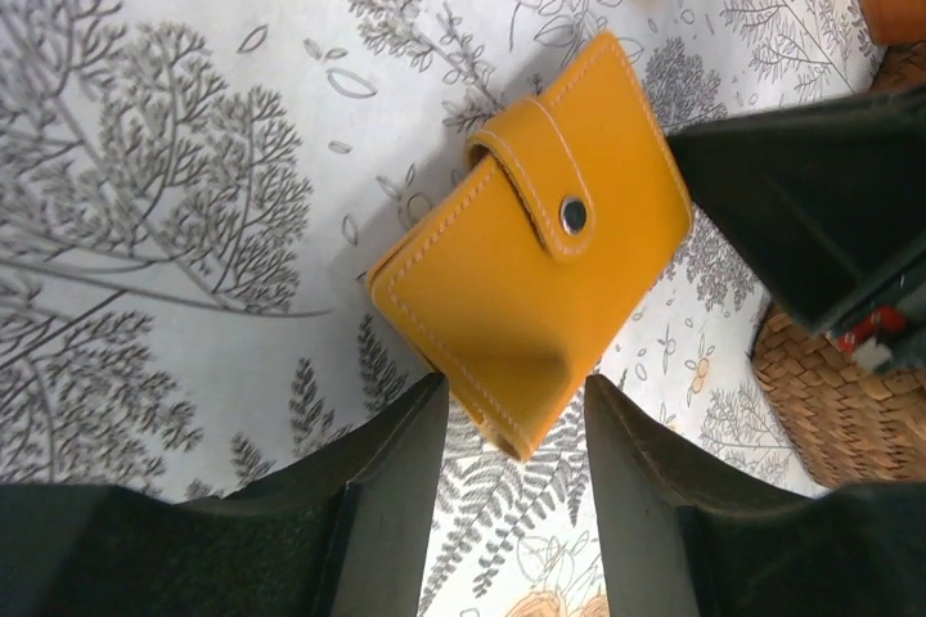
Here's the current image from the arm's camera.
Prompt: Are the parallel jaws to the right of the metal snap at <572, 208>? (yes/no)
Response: No

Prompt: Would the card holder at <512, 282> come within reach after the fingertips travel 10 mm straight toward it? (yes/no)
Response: No

